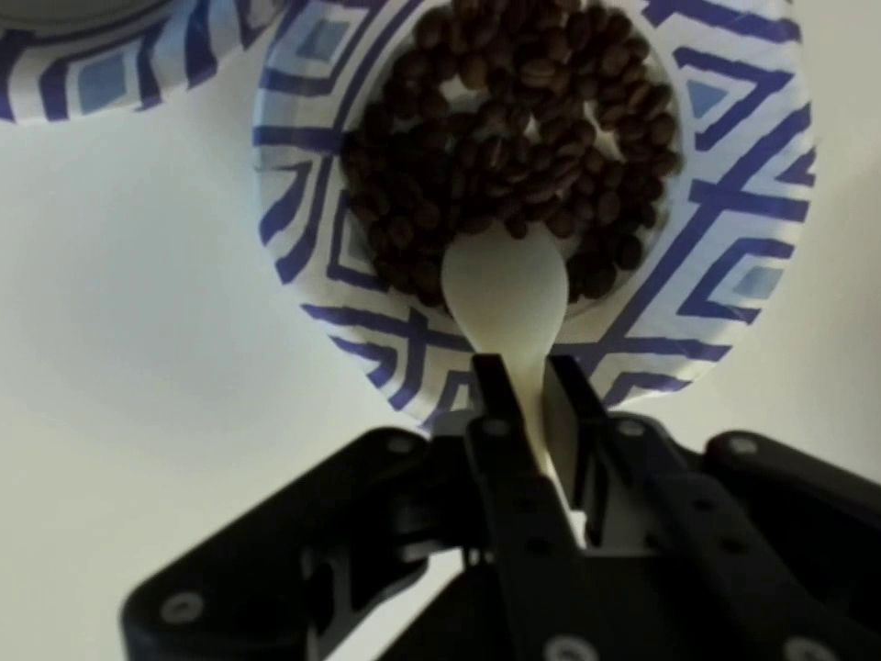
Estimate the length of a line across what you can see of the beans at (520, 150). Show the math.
Physical size ≈ 9.5 cm
Edges: (341, 162), (676, 140)
Size in pixels = √((676 − 341)² + (162 − 140)²) = 336 px
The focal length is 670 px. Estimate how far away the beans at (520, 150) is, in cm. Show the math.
Distance from the camera = focal length × physical size ÷ size in pixels = 670 × 9.5 ÷ 336 = 18.9 cm
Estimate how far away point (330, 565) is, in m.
0.100
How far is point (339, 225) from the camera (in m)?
0.181
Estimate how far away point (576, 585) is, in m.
0.079
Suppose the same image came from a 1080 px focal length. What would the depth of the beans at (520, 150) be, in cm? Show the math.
Distance from the camera = focal length × physical size ÷ size in pixels = 1080 × 9.5 ÷ 336 = 30.5 cm
